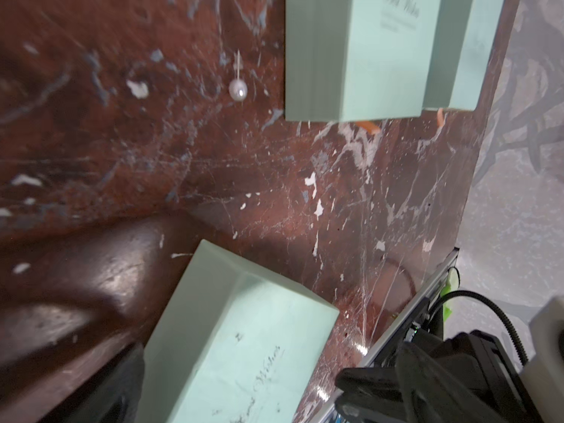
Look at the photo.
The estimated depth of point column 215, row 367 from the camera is 9.6 cm.
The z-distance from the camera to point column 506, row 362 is 16.4 cm.
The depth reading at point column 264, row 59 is 11.8 cm.
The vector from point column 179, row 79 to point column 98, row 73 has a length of 2.6 cm.
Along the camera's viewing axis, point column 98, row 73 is 7.6 cm out.
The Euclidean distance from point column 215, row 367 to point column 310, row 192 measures 10.8 cm.
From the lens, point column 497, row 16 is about 24.0 cm away.
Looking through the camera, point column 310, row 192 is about 16.7 cm away.
